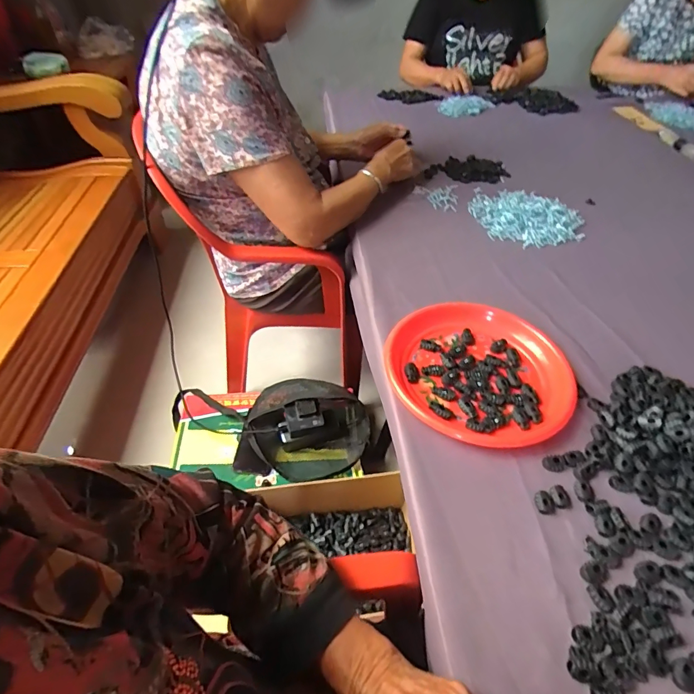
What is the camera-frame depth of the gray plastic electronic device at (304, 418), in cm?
91.0
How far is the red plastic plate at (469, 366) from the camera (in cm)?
52.4
